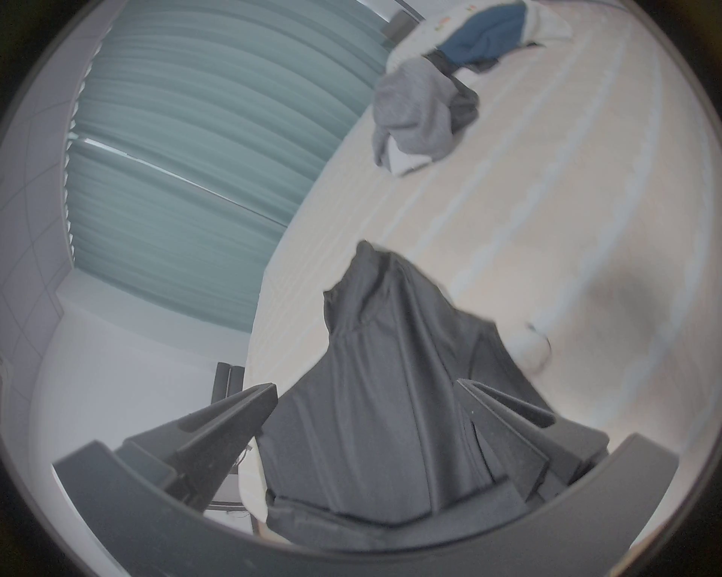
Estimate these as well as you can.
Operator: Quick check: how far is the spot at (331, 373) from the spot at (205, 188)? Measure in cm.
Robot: The vector from the spot at (331, 373) to the spot at (205, 188) has a length of 162.5 cm.
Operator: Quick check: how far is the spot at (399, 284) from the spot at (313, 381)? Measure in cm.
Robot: The vector from the spot at (399, 284) to the spot at (313, 381) has a length of 23.7 cm.
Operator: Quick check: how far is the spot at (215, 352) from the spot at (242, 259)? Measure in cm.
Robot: The vector from the spot at (215, 352) to the spot at (242, 259) has a length of 121.5 cm.
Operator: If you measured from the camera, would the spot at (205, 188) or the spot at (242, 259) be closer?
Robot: Between the spot at (205, 188) and the spot at (242, 259), the lens is nearest to the spot at (205, 188).
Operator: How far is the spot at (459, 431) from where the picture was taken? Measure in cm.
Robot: Looking through the camera, the spot at (459, 431) is about 11.9 cm away.
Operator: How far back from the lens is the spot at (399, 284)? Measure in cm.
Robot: The camera depth at the spot at (399, 284) is 22.2 cm.
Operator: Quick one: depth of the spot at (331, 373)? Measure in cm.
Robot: Measured from the camera, the spot at (331, 373) is 28.3 cm away.
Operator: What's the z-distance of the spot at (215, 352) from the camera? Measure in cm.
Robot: In this image, the depth of the spot at (215, 352) is roughly 187.9 cm.
